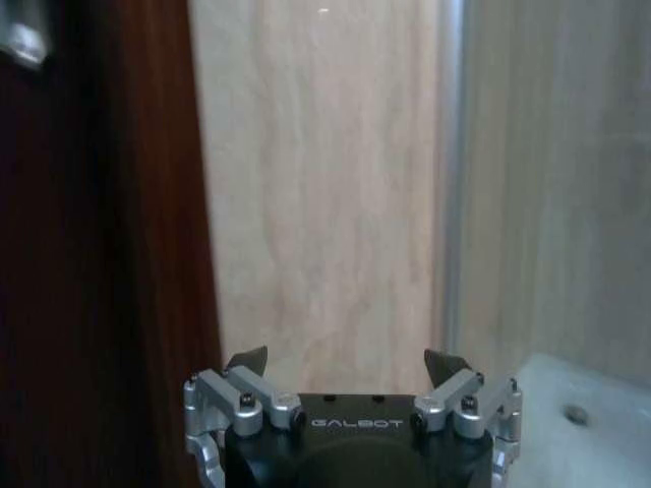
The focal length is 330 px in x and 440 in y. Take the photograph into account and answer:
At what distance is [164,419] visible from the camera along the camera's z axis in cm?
37.8

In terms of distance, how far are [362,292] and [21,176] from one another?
0.439 metres

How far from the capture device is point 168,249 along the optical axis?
13.36 inches

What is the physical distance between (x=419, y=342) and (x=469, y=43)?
45.0 cm

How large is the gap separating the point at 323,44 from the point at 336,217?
177mm

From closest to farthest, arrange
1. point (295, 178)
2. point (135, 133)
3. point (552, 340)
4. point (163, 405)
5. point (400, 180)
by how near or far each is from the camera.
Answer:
point (135, 133)
point (163, 405)
point (295, 178)
point (400, 180)
point (552, 340)

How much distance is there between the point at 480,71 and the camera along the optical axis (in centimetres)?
61.9

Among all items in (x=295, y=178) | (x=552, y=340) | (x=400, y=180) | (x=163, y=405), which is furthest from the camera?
(x=552, y=340)

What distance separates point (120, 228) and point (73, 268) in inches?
2.39

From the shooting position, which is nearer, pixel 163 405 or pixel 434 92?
pixel 163 405

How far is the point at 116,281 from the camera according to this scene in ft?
1.228

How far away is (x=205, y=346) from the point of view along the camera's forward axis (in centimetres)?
36.8

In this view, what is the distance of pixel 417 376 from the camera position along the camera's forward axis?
0.706 meters

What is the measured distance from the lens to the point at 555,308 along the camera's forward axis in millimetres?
907

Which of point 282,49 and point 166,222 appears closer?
point 166,222

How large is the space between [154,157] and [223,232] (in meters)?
0.093

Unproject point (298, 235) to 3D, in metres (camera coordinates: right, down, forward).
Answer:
(-0.043, -0.015, 0.450)

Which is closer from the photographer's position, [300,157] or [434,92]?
[300,157]

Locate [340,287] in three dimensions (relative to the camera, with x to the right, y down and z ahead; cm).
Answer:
(1.5, 4.4, 51.6)

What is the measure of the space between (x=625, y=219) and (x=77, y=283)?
109.5cm

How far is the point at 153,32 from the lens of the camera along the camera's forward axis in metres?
0.299

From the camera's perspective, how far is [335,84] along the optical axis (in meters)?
0.457

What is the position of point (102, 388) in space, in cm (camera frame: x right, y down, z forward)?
(-27.4, 12.5, 39.4)
